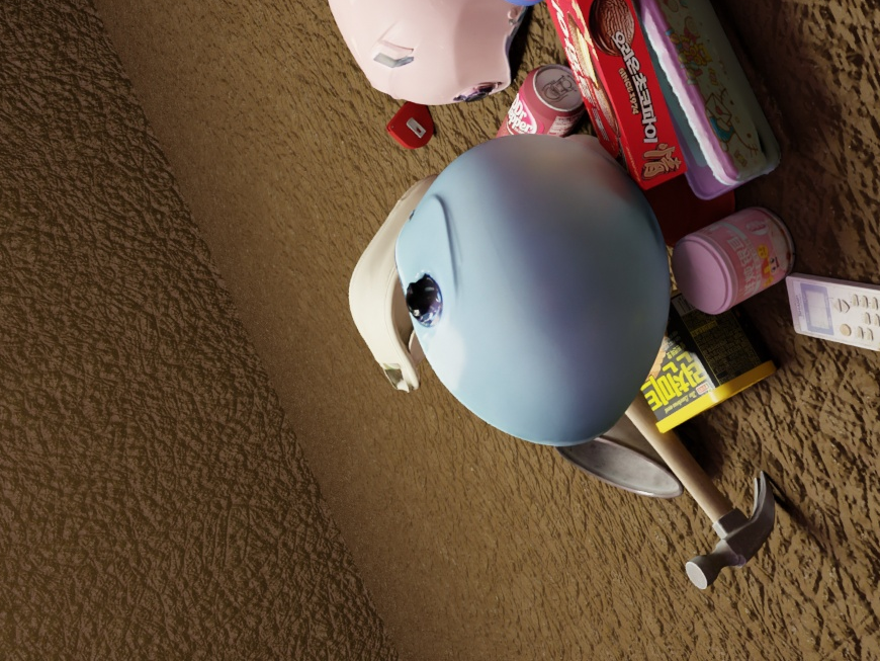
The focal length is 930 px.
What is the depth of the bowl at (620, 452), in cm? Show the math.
Edges: (620, 418), (682, 494)
Actual size ≈ 10.3 cm
Size in pixels = √((682 - 620)² + (494 - 418)²) = 98 px
Distance = focal length × actual size / size in pixels = 930 × 10.3 / 98 = 97.7 cm
